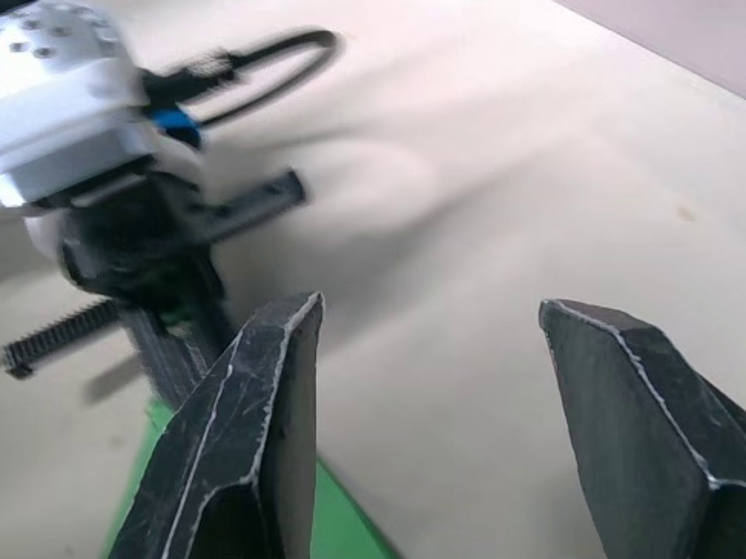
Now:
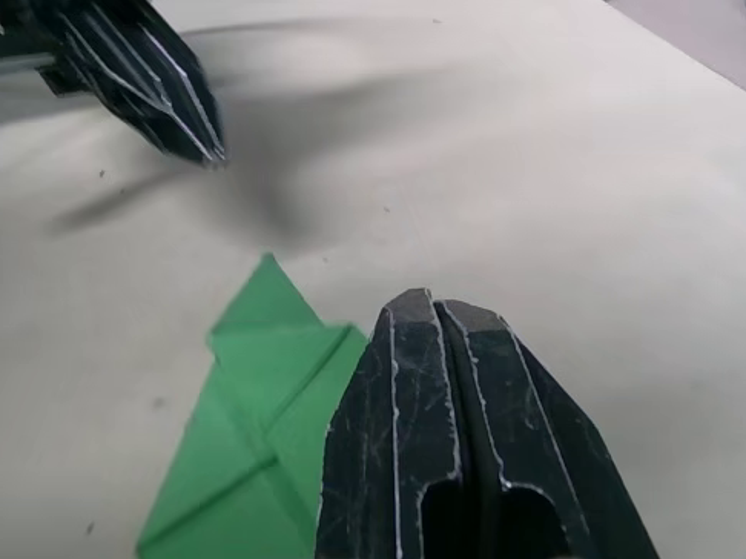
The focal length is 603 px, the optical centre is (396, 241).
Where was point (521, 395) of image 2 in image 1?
on the gripper
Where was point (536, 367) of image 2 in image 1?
on the gripper
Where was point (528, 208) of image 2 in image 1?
[414, 208]
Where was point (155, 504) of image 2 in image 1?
[112, 522]
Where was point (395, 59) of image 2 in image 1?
[306, 83]
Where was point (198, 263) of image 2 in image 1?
hidden
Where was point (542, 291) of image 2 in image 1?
[419, 286]
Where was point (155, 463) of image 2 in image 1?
[111, 489]
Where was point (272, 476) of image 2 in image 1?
hidden
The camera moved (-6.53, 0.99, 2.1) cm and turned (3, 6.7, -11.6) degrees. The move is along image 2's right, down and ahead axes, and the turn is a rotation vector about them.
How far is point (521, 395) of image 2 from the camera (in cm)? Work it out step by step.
In image 1: it moves with the camera, so can't triangulate
Estimated depth ≈ 6.8 cm
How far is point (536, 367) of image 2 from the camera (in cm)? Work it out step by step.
In image 1: it moves with the camera, so can't triangulate
Estimated depth ≈ 7.3 cm
